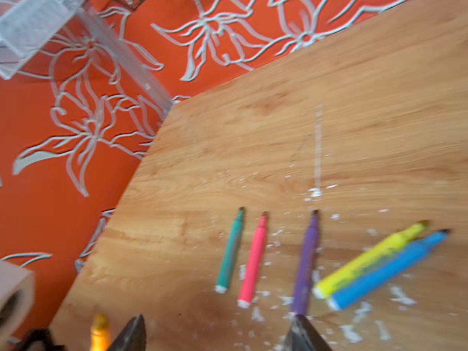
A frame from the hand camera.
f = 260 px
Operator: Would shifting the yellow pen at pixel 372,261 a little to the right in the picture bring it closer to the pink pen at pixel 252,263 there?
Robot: No
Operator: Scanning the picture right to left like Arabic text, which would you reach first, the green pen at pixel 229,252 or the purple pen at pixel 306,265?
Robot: The purple pen
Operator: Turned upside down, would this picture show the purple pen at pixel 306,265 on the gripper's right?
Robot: No
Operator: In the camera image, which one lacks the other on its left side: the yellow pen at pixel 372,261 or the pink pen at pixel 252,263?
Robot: The pink pen
